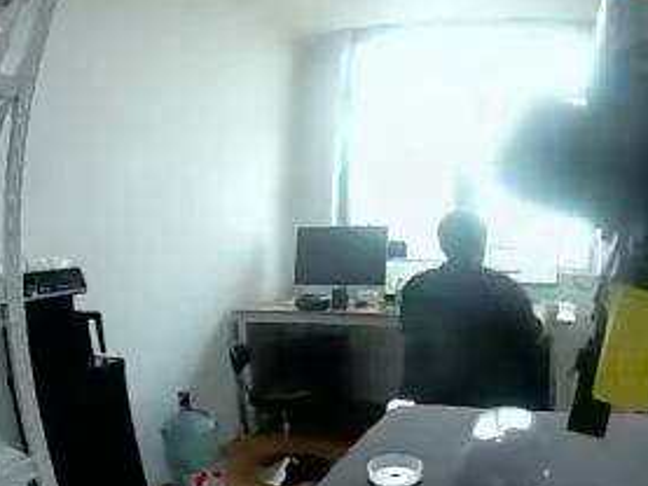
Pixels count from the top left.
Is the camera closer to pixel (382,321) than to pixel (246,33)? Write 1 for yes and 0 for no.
1
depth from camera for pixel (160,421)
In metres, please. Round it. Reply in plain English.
2.2m from the camera.
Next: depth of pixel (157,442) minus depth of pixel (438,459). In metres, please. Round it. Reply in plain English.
1.6m more distance.
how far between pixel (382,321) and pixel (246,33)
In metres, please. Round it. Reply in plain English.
Roughly 1.9m.
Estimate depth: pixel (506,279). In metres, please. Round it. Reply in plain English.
It's roughly 1.7m from the lens.
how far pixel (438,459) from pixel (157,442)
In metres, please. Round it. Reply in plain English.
2.0m or so.
